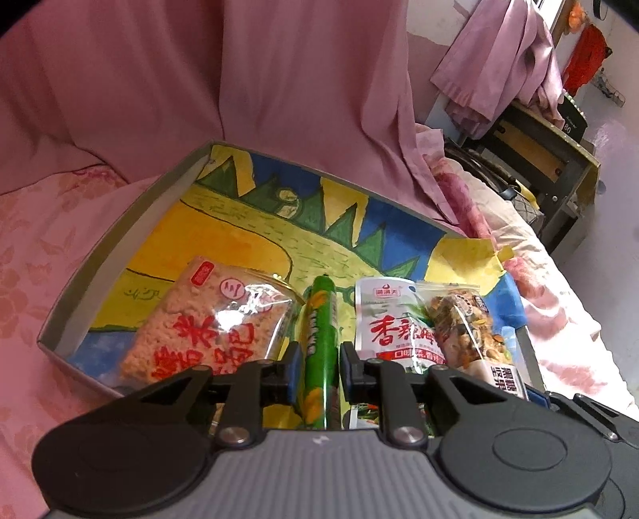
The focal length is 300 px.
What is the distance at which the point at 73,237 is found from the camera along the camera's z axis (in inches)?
6.45

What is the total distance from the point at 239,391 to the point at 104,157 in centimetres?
30.3

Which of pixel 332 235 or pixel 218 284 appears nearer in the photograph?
pixel 218 284

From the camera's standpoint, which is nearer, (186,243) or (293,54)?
(186,243)

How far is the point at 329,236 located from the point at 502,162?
702mm

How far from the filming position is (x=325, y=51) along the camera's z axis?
322 millimetres

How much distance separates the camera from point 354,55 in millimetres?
328

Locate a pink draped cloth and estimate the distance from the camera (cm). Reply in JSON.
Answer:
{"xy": [240, 80], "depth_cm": 31.5}

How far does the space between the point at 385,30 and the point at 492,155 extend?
569 millimetres

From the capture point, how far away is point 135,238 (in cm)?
17.9

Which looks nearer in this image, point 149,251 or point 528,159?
point 149,251

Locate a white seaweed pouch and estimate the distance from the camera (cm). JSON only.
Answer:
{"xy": [387, 323], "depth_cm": 20.4}

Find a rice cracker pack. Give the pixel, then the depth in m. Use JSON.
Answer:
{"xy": [208, 323], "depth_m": 0.150}

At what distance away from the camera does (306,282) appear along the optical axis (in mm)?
223

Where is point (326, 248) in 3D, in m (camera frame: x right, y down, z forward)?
(0.003, -0.026, 0.258)

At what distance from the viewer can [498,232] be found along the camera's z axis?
14.85 inches

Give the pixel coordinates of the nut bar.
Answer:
[463,323]

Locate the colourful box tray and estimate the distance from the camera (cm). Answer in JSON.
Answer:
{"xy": [120, 224], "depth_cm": 15.9}

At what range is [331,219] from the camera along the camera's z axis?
28.1cm

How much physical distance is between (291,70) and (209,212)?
255 mm

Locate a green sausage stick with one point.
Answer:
(320, 339)

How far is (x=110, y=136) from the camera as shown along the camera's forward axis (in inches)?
9.75

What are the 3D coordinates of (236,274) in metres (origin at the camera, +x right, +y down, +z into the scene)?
(-0.054, -0.003, 0.180)
